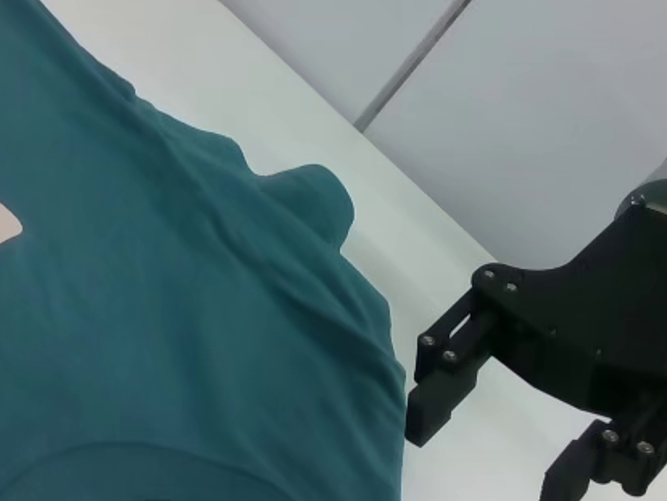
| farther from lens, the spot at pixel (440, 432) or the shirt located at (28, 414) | The spot at pixel (440, 432). |
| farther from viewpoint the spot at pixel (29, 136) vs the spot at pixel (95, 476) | The spot at pixel (29, 136). |
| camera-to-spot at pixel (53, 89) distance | 51 cm. |
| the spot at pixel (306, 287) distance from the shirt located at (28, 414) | 22 cm. |
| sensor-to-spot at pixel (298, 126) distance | 75 cm. |
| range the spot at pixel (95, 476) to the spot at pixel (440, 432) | 24 cm. |
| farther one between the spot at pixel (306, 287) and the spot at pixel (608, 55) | The spot at pixel (608, 55). |
